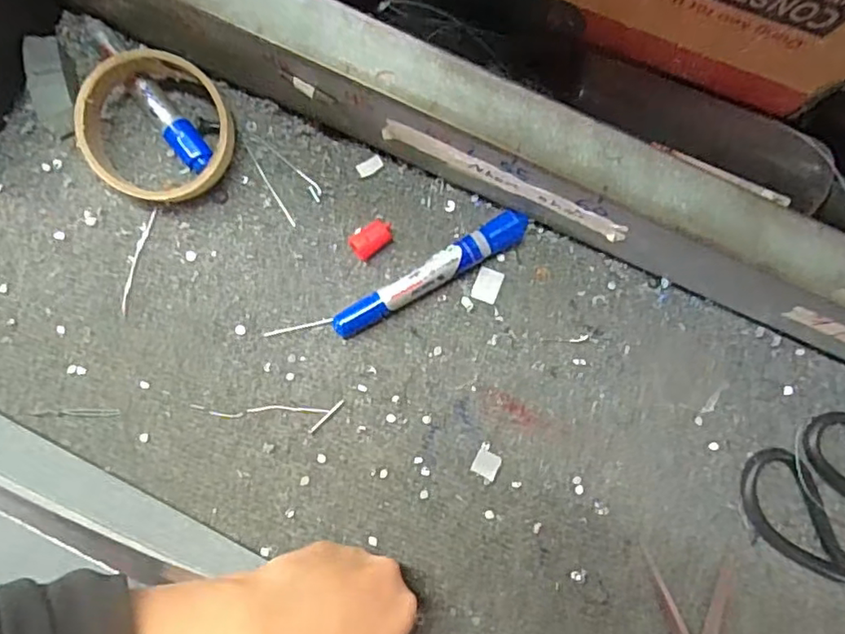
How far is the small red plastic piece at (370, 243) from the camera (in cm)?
38.2
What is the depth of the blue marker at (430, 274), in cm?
38.0
